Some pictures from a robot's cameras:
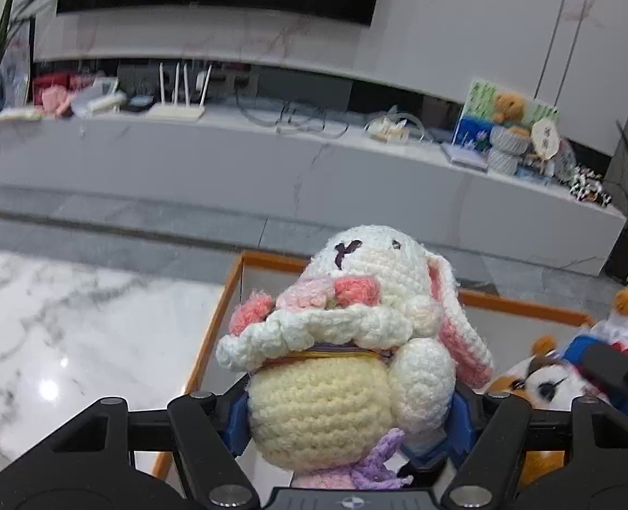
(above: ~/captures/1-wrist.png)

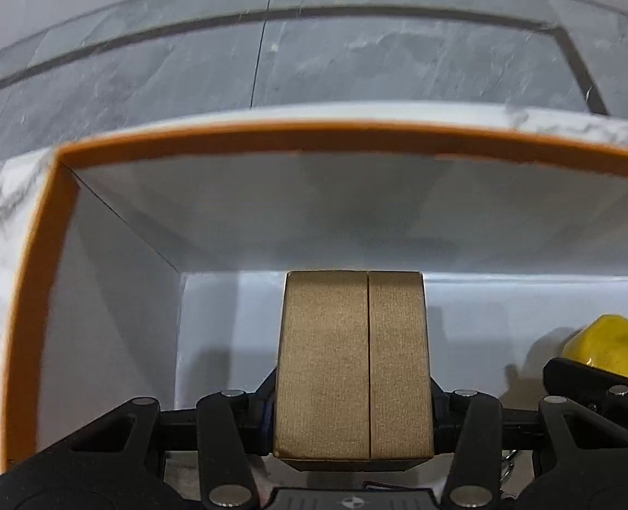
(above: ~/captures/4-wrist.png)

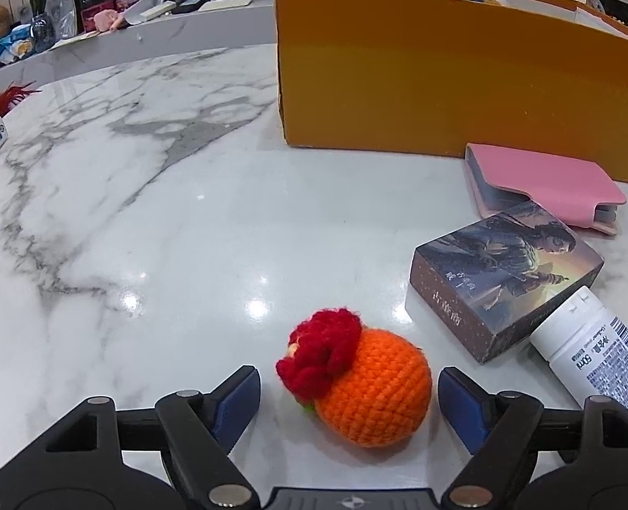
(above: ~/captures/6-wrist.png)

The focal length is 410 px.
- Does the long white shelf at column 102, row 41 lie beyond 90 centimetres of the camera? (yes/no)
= Yes
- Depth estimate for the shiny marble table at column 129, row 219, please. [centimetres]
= 25.0
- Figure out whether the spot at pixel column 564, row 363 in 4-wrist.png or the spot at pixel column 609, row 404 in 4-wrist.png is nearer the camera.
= spot at pixel column 609, row 404 in 4-wrist.png
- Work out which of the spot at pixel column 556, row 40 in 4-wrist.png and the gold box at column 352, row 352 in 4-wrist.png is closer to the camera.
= gold box at column 352, row 352 in 4-wrist.png
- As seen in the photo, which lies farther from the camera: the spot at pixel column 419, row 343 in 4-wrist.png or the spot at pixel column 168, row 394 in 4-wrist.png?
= spot at pixel column 168, row 394 in 4-wrist.png
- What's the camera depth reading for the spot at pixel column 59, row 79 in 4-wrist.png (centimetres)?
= 88.5
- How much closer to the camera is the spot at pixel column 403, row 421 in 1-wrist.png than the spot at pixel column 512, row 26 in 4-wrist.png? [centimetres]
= 73.4
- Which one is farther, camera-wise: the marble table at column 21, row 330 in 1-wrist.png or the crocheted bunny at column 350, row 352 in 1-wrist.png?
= marble table
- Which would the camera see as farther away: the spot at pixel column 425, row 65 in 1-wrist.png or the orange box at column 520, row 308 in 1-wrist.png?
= spot at pixel column 425, row 65 in 1-wrist.png
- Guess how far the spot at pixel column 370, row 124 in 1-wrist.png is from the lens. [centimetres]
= 142.6
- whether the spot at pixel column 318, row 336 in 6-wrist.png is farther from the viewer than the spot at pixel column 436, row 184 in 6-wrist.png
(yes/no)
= No
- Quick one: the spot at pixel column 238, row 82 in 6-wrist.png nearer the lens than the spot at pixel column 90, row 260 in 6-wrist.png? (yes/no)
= No
